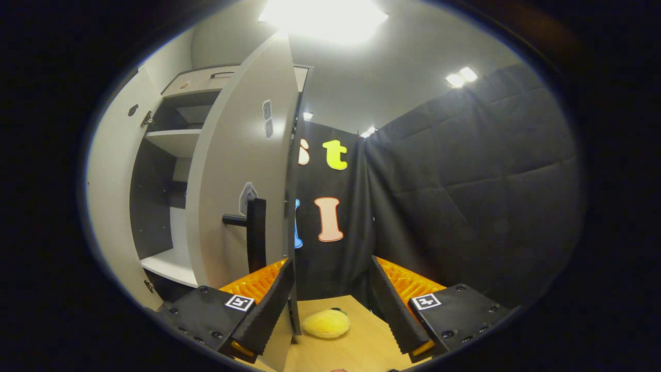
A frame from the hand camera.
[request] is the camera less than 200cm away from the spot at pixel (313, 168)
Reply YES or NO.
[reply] YES
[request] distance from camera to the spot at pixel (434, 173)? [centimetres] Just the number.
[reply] 73.9
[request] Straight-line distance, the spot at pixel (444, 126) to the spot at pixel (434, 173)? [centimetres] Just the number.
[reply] 30.6
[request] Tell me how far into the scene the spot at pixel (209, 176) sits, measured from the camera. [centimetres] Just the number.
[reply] 11.6
